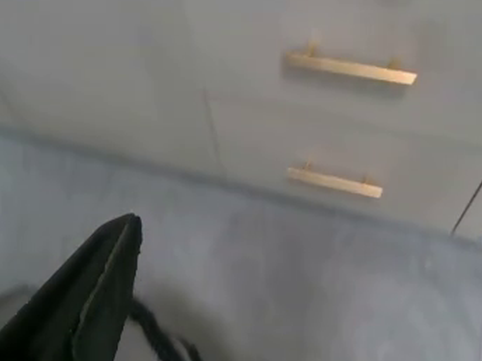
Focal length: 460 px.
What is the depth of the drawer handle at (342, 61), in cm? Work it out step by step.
Physical span ≈ 14.2 cm
Opposite edges: (288, 52), (416, 74)
Span in pixels = √((416 - 288)² + (74 - 52)²) = 130 px
Depth = focal length · physical span / span in pixels = 460 · 14.2 / 130 = 50.2 cm
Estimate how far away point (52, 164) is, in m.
0.970
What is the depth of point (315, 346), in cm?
78.0
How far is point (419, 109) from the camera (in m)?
0.531
